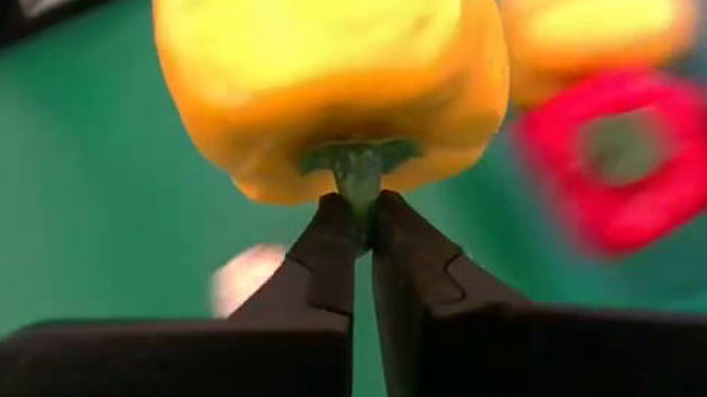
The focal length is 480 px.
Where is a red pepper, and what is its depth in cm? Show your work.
Position in the image: (627, 144)
Opposite edges: (594, 78), (680, 225)
Size in pixels = sqrt((680 - 594)^2 + (225 - 78)^2) = 170 px
Actual size ≈ 6.7 cm
Distance from the camera = focal length * actual size / size in pixels = 480 * 6.7 / 170 = 18.9 cm
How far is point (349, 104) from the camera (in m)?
0.083
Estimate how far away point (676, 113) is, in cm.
19.0
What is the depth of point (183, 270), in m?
0.267
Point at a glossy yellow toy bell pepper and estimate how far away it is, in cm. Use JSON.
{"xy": [600, 12], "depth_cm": 22.7}
